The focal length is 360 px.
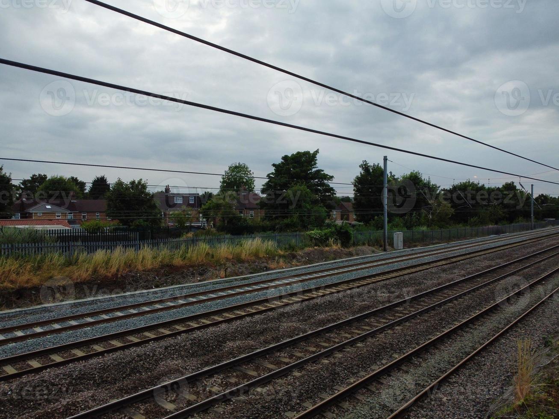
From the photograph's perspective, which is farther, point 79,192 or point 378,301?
point 79,192

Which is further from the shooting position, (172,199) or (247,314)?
(172,199)

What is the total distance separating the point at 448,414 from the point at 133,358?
18.3 ft

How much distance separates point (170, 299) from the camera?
11875mm

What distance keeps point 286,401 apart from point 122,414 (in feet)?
7.77

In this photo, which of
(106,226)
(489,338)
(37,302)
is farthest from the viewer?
(106,226)

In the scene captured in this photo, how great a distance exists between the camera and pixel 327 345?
7.80 m

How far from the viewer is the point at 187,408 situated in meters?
5.10

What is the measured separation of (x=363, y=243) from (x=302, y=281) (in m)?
16.2

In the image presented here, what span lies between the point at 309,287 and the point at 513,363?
7445mm

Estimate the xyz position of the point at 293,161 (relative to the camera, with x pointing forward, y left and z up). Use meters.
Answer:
(50.91, -1.98, 6.77)

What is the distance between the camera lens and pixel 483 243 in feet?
107

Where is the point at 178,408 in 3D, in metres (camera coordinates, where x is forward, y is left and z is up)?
(5.27, 1.47, -2.90)

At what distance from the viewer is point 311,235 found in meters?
27.1

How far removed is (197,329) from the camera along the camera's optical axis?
8.73m

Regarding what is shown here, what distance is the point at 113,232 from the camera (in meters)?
18.7

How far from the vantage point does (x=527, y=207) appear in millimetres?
72000

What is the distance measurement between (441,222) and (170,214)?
119 feet

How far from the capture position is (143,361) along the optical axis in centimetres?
692

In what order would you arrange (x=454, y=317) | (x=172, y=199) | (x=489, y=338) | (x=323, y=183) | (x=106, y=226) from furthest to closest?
(x=172, y=199)
(x=323, y=183)
(x=106, y=226)
(x=454, y=317)
(x=489, y=338)

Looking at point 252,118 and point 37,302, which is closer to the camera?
point 252,118

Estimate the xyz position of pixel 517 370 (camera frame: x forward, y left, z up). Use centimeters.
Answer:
(692, -455, -309)

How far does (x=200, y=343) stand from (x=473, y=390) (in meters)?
5.27
